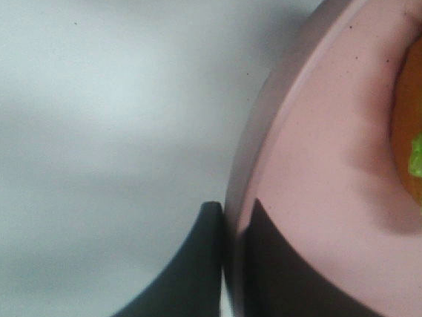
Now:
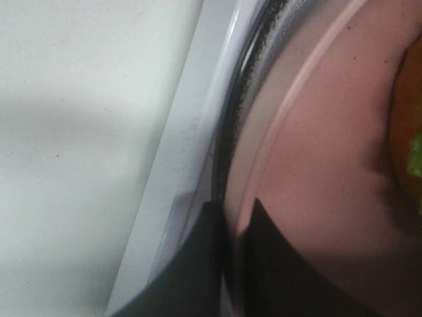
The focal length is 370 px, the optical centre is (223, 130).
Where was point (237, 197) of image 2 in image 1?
moved
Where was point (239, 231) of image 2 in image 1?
on the gripper
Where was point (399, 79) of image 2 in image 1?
moved
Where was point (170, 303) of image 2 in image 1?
on the gripper
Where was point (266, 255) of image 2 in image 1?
on the gripper
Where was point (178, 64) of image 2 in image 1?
hidden
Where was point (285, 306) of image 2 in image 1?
on the gripper
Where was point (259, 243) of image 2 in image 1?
on the gripper
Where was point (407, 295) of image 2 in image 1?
out of view
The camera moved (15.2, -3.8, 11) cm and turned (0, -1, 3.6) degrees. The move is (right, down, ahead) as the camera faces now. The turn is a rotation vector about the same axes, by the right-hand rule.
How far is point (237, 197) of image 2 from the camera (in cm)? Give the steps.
Match in image 1: it moved, so can't triangulate
Depth by eye ≈ 9.8 cm
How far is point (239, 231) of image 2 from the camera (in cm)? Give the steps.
Match in image 1: it moves with the camera, so can't triangulate
Depth by eye ≈ 9.4 cm
